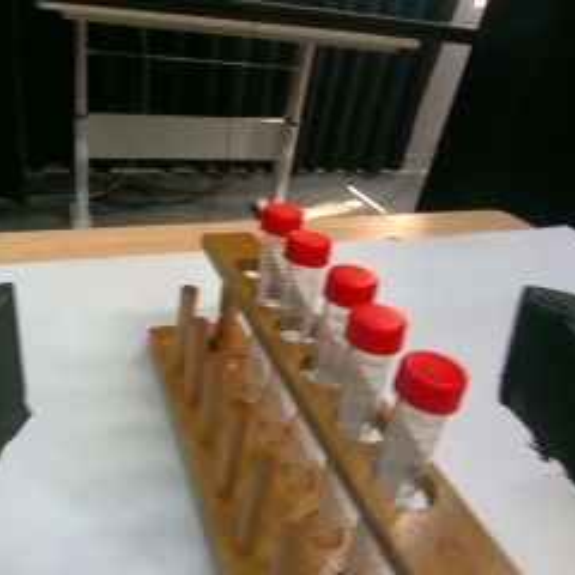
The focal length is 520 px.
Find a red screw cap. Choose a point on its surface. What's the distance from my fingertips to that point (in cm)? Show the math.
Where the fingertips would meet: at (257, 322), depth ~ 11.4 cm
Red screw cap: at (353, 281), depth ~ 20.5 cm
Forward = object depth - fingertip depth = 20.5 - 11.4 = 9.1 cm
Right of the fingertips ~ 4.5 cm
Down from the fingertips ~ -1.0 cm
Total distance = sqrt(forward**2 + right**2 + down**2) = sqrt(9.1**2 + 4.5**2 + (-1.0)**2) = 10.2 cm
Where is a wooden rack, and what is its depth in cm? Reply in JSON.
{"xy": [257, 470], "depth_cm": 20.7}
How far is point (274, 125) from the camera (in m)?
1.876
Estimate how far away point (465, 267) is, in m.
0.534
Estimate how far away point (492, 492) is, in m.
0.292
